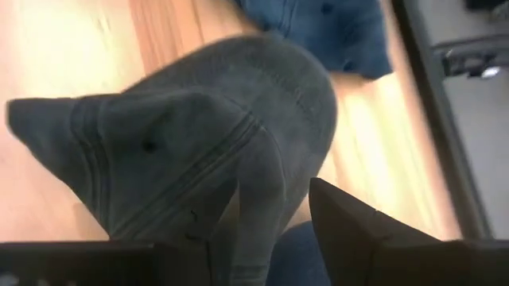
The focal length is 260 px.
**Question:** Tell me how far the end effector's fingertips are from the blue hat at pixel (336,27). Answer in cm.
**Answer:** roughly 19.4 centimetres

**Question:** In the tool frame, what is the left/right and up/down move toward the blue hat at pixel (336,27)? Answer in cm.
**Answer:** The gripper should go 6.7 centimetres to the right and 7.4 centimetres up.

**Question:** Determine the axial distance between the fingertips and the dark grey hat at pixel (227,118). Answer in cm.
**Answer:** Roughly 2.3 centimetres ahead of the tips.

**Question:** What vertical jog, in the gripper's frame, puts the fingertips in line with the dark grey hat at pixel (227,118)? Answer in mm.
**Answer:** Move 24 millimetres up.

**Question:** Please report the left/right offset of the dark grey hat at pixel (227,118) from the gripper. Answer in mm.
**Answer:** Looks like 23 millimetres to the left.

